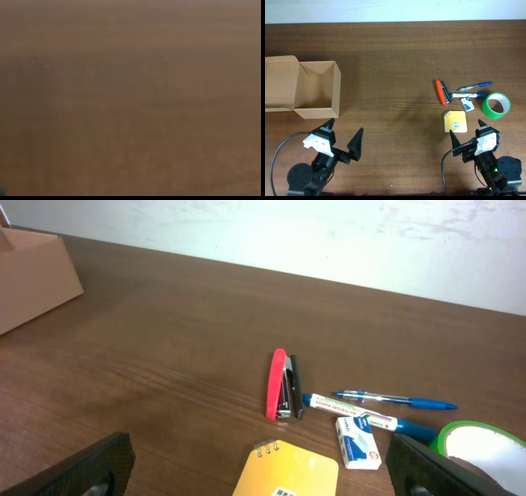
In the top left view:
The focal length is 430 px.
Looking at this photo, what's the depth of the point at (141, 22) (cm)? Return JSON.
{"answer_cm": 60.3}

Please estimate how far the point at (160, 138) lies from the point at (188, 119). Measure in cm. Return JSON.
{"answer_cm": 4.4}

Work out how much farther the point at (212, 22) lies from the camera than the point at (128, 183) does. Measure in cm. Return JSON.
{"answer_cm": 24.5}

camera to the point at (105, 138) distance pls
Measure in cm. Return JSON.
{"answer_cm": 42.4}

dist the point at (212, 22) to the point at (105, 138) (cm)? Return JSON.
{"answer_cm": 29.2}

